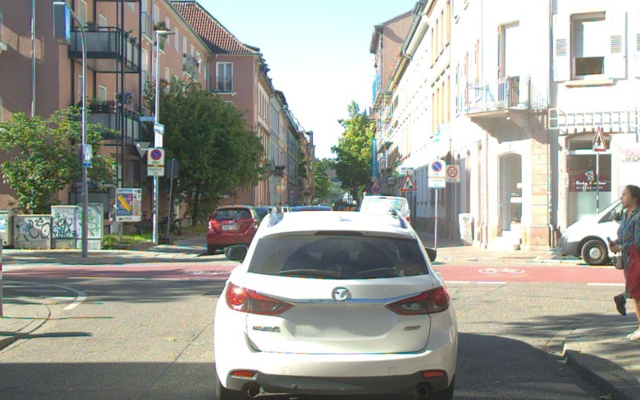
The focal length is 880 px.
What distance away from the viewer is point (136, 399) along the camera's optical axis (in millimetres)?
7133

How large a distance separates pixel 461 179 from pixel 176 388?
30398 millimetres

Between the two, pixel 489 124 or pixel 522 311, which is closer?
pixel 522 311

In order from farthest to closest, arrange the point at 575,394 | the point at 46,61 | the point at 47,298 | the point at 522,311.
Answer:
the point at 46,61, the point at 47,298, the point at 522,311, the point at 575,394

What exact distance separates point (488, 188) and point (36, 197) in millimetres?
14932

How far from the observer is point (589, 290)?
15227 mm

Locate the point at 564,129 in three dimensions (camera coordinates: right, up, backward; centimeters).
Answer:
(766, 212, -2715)

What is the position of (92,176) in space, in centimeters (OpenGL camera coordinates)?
(-749, 73, -2957)

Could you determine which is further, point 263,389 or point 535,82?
point 535,82

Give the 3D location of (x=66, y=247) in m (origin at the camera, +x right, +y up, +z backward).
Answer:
(-7.91, -1.40, -28.11)

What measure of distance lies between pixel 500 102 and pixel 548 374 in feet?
68.8

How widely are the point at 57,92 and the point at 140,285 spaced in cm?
1781

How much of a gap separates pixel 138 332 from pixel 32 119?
76.3ft

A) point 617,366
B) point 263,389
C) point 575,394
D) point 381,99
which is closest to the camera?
point 263,389

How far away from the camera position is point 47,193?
29074 mm

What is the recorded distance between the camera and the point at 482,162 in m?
31.7

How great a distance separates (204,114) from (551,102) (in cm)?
2124

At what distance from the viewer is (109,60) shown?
33.0 meters

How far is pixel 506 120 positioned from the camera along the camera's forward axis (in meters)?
28.5

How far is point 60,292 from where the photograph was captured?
47.9 feet

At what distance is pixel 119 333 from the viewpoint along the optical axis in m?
10.4

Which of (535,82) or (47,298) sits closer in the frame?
(47,298)

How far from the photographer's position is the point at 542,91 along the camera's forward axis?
89.8ft
